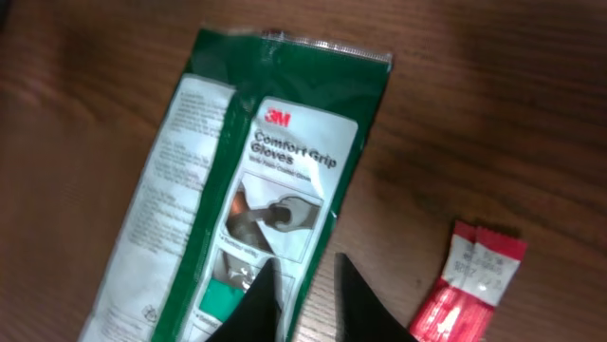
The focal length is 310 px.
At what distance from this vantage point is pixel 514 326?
15.4cm

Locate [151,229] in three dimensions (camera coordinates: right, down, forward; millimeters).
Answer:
(-97, 39, 199)

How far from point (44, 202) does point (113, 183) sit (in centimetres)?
6.7

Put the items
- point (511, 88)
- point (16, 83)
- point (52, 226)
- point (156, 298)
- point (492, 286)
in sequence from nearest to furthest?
point (492, 286) < point (511, 88) < point (156, 298) < point (52, 226) < point (16, 83)

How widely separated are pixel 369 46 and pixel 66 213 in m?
0.251

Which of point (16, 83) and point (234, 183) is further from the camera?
point (16, 83)

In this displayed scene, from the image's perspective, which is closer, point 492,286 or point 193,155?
point 492,286

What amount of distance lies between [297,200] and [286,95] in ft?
0.212

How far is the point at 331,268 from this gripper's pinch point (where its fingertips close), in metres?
0.089

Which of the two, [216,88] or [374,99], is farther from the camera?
[216,88]

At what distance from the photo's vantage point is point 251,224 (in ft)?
0.578

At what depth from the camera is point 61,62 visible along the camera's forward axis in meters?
0.255

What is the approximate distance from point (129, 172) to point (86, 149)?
46 millimetres

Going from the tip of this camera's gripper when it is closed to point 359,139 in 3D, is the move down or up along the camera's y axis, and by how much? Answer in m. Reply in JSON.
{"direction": "up", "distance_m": 0.052}

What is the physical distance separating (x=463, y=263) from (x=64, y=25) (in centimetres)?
34.7

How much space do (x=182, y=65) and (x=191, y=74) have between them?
1.8 centimetres

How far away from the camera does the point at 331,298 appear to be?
6.98 inches

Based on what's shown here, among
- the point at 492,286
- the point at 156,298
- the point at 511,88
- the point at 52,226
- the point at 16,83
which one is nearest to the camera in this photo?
the point at 492,286

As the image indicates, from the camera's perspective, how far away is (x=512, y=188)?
16.2 centimetres

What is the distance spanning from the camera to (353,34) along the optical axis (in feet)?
0.641

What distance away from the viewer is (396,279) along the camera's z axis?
0.558ft

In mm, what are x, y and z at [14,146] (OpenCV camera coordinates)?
(-240, -19, 256)

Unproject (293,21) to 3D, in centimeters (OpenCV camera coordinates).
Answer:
(-0.5, -10.0, 20.7)

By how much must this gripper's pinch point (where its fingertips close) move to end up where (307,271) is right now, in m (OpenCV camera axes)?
(0.004, 0.023, 0.079)

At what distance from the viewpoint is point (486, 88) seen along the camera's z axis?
0.172 metres

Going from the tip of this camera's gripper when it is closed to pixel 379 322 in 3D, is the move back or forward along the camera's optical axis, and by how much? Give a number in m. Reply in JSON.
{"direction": "back", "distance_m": 0.037}

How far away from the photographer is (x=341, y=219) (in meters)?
0.181
